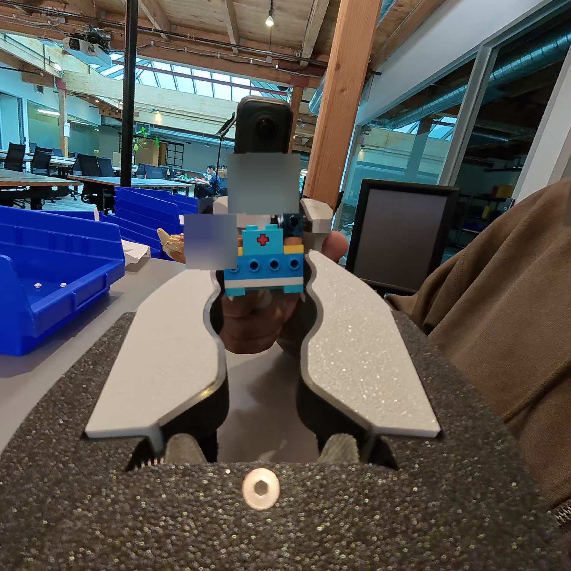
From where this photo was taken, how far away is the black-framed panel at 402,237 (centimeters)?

It's about 89 centimeters away.

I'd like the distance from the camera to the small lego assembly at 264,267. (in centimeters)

The camera is 12 centimeters from the small lego assembly at 264,267.

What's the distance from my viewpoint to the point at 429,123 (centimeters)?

394 centimeters or so.

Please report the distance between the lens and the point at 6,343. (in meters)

Estimated at 0.27 meters.

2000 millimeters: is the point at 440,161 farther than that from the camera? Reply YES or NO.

YES.

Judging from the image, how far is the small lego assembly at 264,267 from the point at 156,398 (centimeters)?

Best guess: 7 centimeters.

